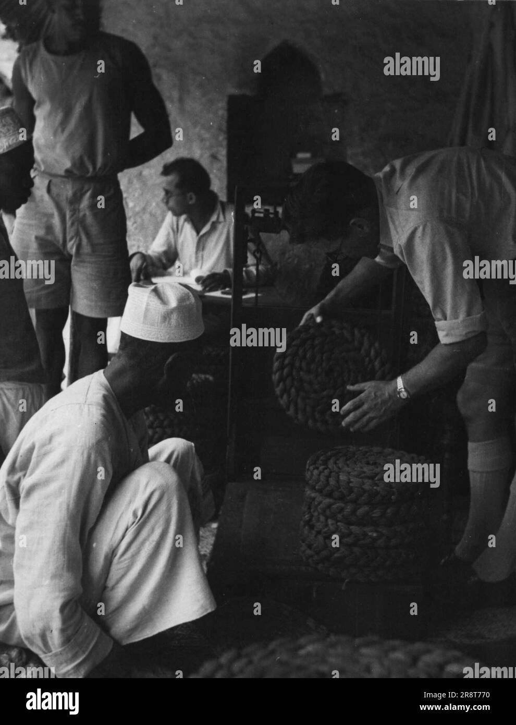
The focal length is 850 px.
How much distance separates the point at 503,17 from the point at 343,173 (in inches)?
33.4

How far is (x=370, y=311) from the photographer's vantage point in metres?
3.33

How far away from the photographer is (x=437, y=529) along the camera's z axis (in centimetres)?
335

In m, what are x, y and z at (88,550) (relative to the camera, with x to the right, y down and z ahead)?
(-0.57, 0.63, 2.85)

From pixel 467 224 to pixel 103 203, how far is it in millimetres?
1344

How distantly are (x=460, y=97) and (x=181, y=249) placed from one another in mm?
1202

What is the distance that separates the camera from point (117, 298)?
10.6ft

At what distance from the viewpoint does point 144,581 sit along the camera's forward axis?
9.37ft

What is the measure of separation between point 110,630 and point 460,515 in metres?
1.41

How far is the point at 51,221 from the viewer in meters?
3.18

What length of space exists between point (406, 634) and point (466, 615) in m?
0.28

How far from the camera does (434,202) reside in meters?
3.04

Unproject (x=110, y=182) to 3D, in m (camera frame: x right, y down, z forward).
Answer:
(-0.55, -0.67, 3.17)

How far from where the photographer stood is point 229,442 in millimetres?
3395

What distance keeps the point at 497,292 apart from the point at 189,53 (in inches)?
56.5

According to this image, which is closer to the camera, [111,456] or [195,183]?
[111,456]

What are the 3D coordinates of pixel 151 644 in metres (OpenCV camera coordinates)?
(-0.38, 1.01, 3.03)

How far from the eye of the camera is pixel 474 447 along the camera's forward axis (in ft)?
10.9

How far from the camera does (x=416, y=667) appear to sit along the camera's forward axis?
10.1 ft
